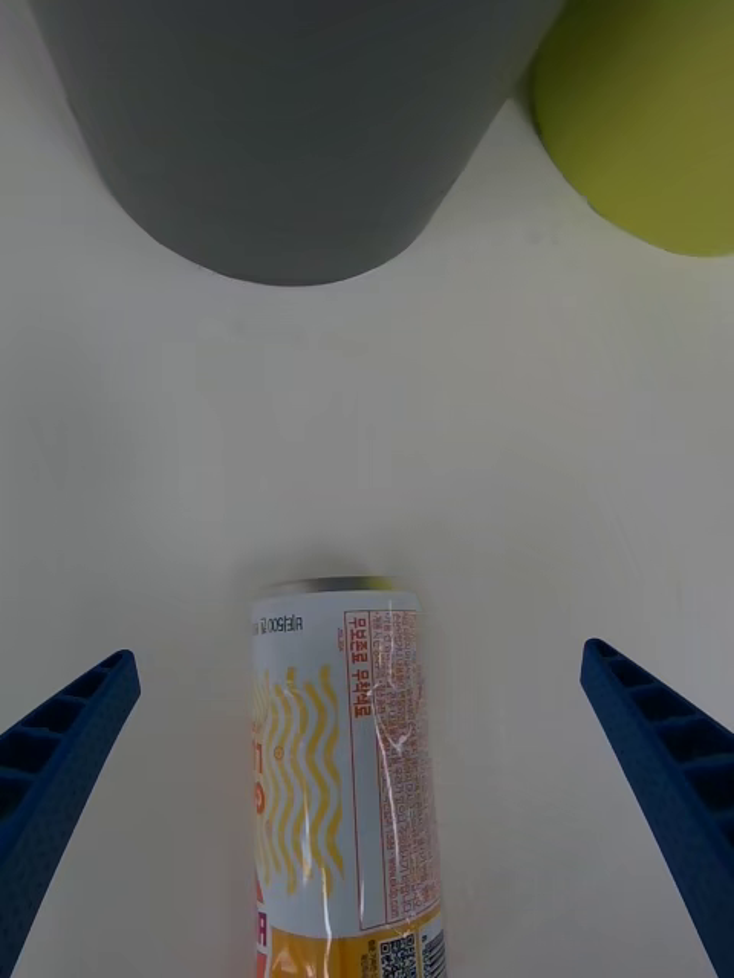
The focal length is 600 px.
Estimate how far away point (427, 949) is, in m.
0.15
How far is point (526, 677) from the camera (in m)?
0.22
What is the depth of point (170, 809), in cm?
18.5
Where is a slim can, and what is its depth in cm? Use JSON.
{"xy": [340, 780], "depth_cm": 15.3}
